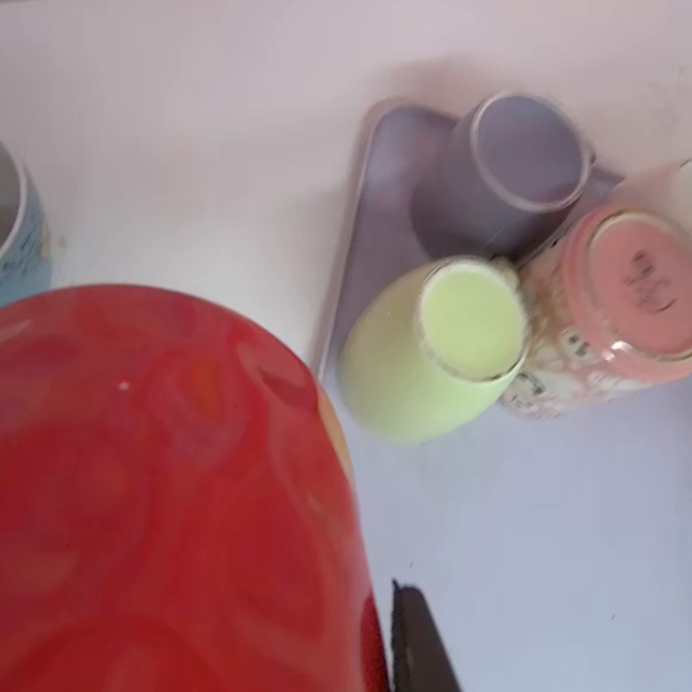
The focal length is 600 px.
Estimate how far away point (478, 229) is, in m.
0.346
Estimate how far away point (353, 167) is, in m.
0.404
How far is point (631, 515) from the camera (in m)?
0.372
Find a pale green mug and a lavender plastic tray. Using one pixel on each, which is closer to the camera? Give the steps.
Pale green mug: at (436, 348), depth ≈ 26.3 cm
Lavender plastic tray: at (548, 525), depth ≈ 35.8 cm
Compare the depths: 26.3 < 35.8
Closer to the camera: pale green mug
